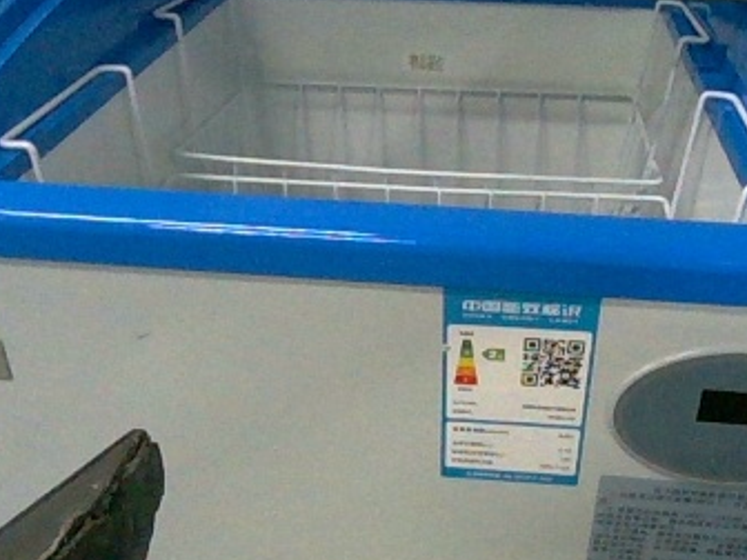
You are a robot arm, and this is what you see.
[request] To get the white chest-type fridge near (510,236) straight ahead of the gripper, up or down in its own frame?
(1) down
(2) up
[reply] 1
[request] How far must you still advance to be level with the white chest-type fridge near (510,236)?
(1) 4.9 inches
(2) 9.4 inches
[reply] 2
